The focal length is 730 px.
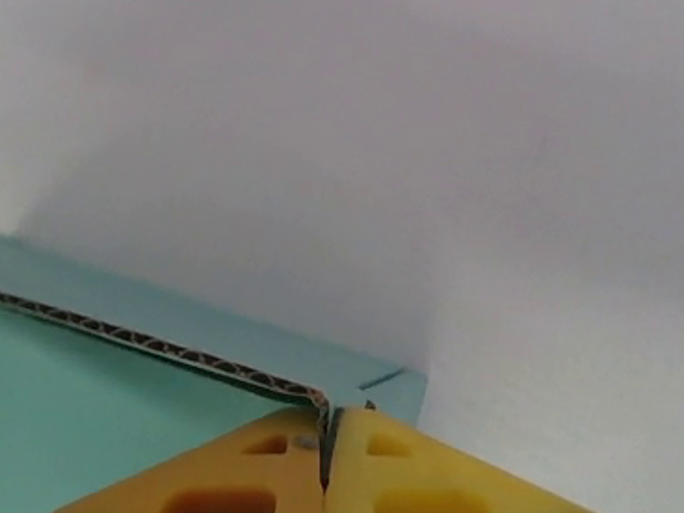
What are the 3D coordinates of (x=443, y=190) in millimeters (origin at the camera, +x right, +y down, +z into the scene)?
(31, -21, 223)

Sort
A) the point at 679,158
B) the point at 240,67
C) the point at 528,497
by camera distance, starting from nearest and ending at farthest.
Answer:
1. the point at 528,497
2. the point at 679,158
3. the point at 240,67

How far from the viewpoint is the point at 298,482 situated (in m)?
0.075

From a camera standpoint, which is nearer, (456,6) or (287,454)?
(287,454)

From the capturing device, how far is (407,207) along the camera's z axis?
0.225m

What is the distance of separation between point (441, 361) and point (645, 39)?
11.5 cm

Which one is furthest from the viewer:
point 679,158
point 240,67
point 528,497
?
point 240,67

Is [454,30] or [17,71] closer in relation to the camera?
[454,30]

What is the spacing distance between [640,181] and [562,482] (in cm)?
8.8

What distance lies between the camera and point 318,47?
23.5cm

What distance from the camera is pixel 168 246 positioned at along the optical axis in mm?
239

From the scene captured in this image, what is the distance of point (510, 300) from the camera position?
0.709 feet

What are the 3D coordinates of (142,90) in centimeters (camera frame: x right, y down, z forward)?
(-6.9, -5.8, 24.6)

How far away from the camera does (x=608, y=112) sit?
216 mm

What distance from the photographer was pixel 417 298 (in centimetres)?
22.1

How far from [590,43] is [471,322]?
9.3cm

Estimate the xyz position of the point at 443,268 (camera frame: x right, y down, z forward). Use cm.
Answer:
(3.0, 0.3, 22.1)

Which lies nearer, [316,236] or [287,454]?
[287,454]

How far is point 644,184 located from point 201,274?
0.453 feet

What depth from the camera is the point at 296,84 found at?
23.5 centimetres

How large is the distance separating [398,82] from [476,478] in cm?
17.2

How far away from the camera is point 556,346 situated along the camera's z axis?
0.698 ft

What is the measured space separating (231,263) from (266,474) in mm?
161
